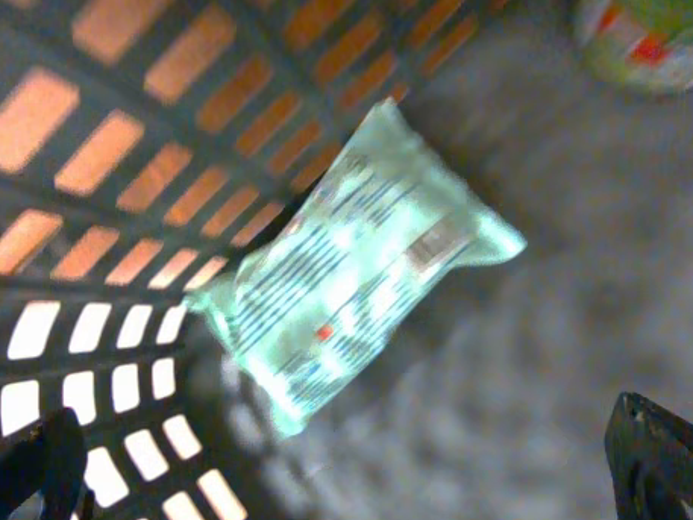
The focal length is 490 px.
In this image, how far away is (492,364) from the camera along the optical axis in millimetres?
212

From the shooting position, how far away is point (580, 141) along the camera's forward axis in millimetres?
209

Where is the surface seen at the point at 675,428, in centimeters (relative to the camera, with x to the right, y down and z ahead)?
(4.9, 2.5, 7.4)

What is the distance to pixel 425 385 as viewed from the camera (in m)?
0.219

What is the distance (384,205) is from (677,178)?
4.64 inches

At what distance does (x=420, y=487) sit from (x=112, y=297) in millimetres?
152

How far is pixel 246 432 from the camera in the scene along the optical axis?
0.237 metres

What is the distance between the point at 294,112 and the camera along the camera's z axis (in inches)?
6.83

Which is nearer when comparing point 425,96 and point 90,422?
point 90,422

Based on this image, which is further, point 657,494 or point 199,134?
point 199,134

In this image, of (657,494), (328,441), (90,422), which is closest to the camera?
(657,494)

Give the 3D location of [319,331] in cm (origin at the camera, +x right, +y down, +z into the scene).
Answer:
(-1.1, 2.8, 19.6)

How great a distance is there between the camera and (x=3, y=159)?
4.45 inches

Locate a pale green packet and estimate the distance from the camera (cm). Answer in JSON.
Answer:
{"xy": [349, 266], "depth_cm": 19.6}

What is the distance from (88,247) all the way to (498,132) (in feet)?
0.559

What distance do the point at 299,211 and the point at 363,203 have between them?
2.7 centimetres

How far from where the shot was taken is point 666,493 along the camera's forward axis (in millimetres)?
73

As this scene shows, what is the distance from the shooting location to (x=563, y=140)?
0.692 ft
